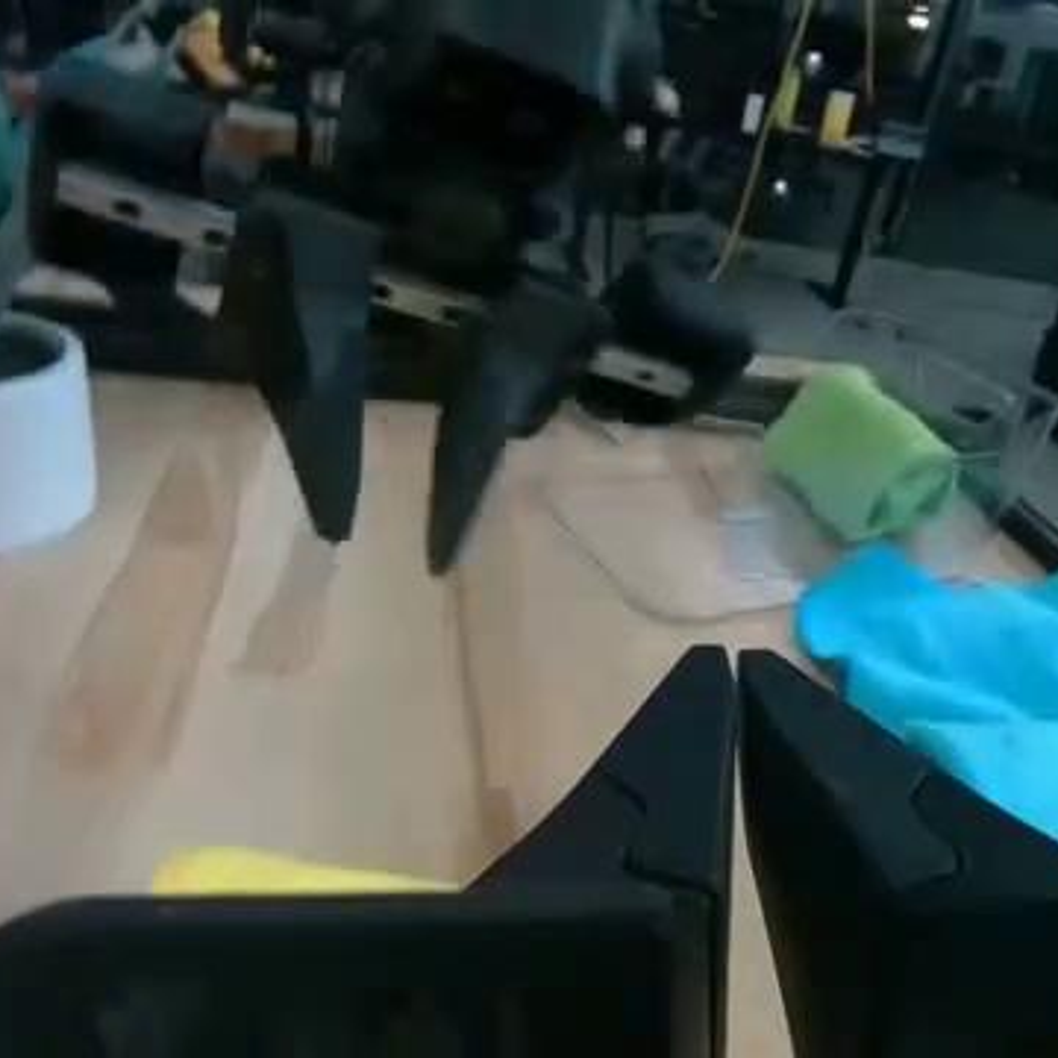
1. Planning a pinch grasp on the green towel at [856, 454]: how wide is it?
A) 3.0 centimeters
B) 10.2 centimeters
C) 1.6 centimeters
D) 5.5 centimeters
B
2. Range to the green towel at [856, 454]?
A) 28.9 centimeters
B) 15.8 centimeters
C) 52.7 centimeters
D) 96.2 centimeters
C
